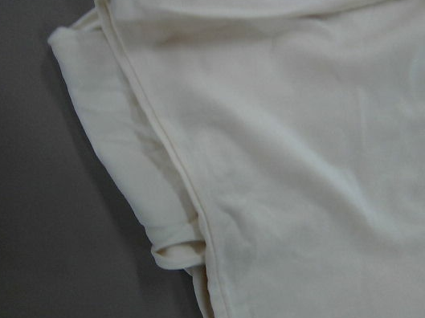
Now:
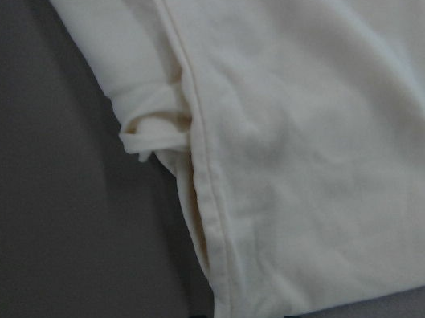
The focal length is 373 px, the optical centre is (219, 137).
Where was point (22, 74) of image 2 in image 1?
[79, 205]
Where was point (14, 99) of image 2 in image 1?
[73, 223]
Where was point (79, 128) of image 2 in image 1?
[120, 242]
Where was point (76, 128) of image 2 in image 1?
[118, 243]
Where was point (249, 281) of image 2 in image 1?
out of view
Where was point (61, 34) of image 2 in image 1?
[107, 175]
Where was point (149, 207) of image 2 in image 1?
[171, 298]
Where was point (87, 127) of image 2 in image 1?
[126, 241]
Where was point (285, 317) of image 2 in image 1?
out of view
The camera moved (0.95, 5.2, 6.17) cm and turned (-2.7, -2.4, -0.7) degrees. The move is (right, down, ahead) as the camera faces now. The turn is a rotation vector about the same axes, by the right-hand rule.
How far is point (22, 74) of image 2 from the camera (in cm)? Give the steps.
Same point in image 1: (79, 205)
Lens distortion: small
Without the rotation = (79, 205) rotated by (2.7, 2.4, 0.7) degrees = (97, 185)
Parallax in y = 185 - 74 = 111 px
Pixels from centre = 185 - 137 = 48 px
Depth = (focal length * move down - pixels from centre * move ahead) / parallax = (373 * 5.2 - 48 * 6.17) / 111 = (1939.6 - 296.16) / 111 = 1643.44 / 111 = 14.8 cm
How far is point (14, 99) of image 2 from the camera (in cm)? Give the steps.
Same point in image 1: (73, 223)
Lens distortion: small
Without the rotation = (73, 223) rotated by (2.7, 2.4, 0.7) degrees = (91, 202)
Parallax in y = 202 - 99 = 103 px
Pixels from centre = 202 - 137 = 65 px
Depth = (focal length * move down - pixels from centre * move ahead) / parallax = (373 * 5.2 - 65 * 6.17) / 103 = (1939.6 - 401.05) / 103 = 1538.55 / 103 = 14.9 cm
